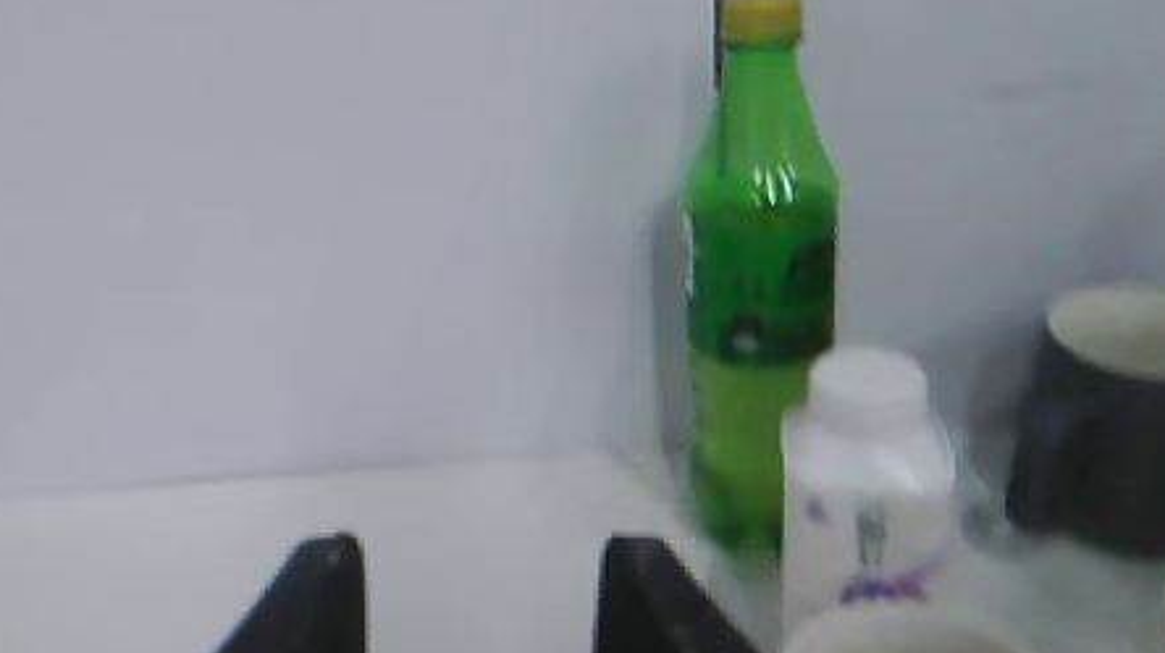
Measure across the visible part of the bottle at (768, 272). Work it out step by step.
Real size ≈ 5.8 cm
Opposite edges: (686, 272), (833, 272)
Apparent size = 833 - 686 = 147 px
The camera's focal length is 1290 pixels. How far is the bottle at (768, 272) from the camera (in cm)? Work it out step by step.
Depth = focal length * real size / apparent size = 1290 * 5.8 / 147 = 50.9 cm
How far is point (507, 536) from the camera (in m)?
0.59
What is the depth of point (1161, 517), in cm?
53.2
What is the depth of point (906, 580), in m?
0.46
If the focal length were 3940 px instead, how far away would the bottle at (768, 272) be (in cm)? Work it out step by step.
Depth = focal length * real size / apparent size = 3940 * 5.8 / 147 = 155.5 cm
